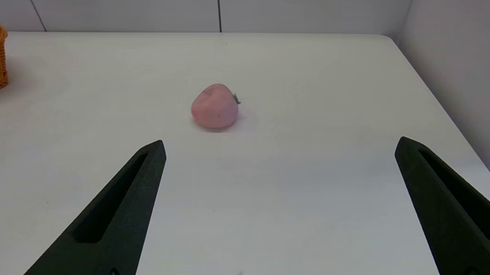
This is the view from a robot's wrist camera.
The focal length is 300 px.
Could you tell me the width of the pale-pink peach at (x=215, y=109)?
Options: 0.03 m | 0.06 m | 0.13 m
0.06 m
